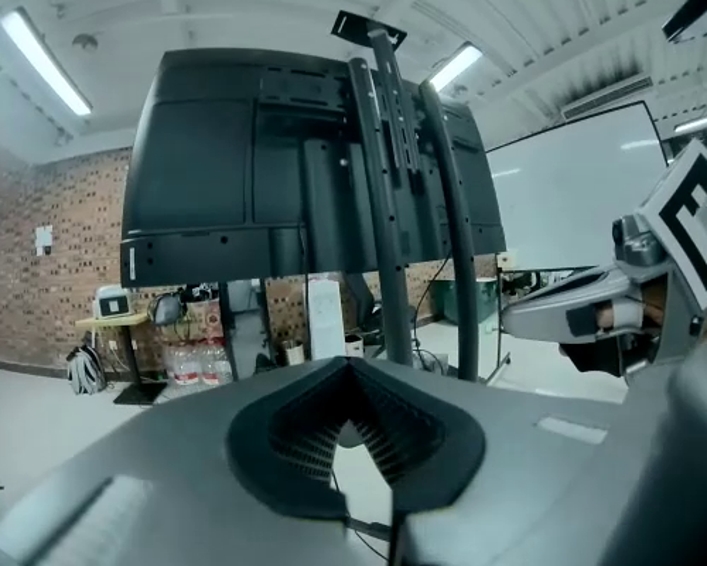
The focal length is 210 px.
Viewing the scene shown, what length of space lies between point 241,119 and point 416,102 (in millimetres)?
459

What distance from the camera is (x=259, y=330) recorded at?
1.747m

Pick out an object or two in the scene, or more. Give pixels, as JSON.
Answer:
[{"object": "brick wall", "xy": [47, 289]}]

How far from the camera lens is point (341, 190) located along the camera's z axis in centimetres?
43.1

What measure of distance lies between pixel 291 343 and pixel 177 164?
6.053 feet

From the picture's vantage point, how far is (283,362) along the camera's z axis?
72.85 inches

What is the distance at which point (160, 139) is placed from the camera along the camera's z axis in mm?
293

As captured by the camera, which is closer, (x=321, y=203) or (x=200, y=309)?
(x=321, y=203)

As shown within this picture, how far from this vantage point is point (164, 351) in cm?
142.6

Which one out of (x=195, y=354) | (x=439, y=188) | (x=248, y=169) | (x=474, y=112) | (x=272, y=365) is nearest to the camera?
(x=248, y=169)

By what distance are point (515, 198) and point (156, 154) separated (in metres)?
1.780

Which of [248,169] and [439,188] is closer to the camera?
[248,169]

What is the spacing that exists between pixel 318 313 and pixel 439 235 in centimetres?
155.3

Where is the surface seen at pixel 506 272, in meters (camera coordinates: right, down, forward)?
(1.051, -0.047, 1.298)

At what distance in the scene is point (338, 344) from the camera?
2029 millimetres

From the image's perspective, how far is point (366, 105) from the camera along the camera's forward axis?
1.124ft

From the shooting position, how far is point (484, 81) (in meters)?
1.590

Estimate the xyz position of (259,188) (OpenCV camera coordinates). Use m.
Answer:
(-0.195, -0.191, 0.388)
